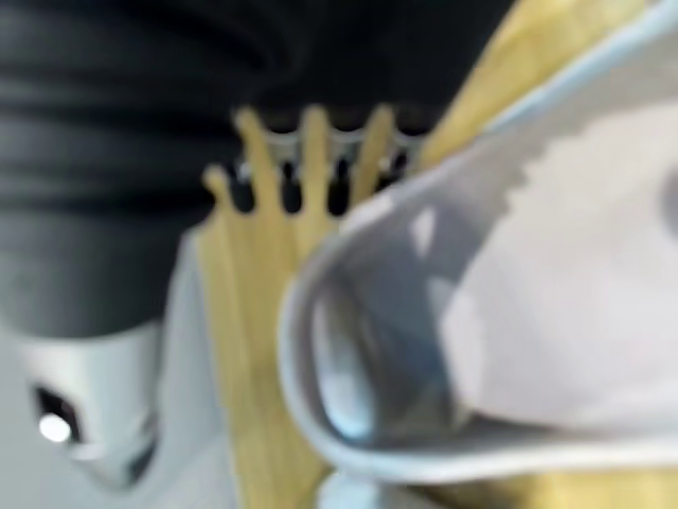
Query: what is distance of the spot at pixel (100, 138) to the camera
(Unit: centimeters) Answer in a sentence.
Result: From where the picture was taken, the spot at pixel (100, 138) is about 5.8 cm away.
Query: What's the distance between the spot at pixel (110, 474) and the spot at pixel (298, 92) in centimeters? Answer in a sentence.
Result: Measured point to point, the spot at pixel (110, 474) and the spot at pixel (298, 92) are 14.3 cm apart.
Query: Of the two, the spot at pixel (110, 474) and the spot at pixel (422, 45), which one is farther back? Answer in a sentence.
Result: Of the spot at pixel (110, 474) and the spot at pixel (422, 45), the more distant from the viewpoint is the spot at pixel (110, 474).
